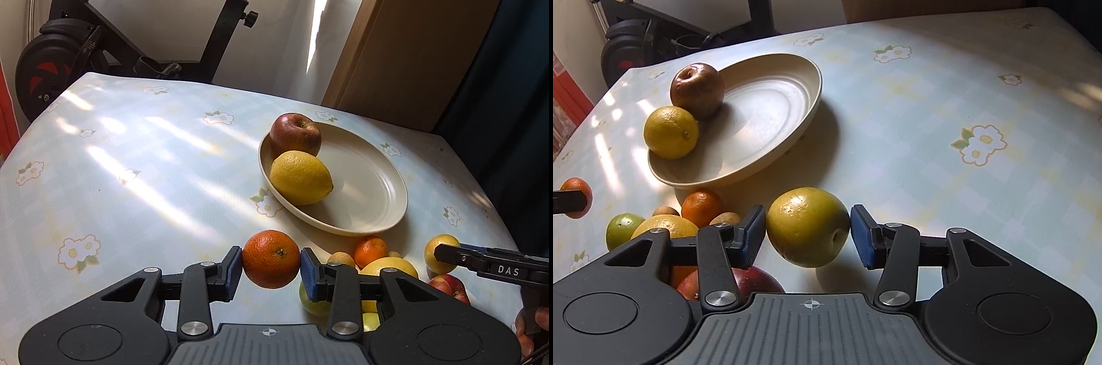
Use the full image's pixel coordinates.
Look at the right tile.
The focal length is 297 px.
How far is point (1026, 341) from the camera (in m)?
0.035
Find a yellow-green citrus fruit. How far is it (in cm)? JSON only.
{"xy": [808, 227], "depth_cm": 12.8}
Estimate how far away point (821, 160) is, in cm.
24.4
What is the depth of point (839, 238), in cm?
13.6
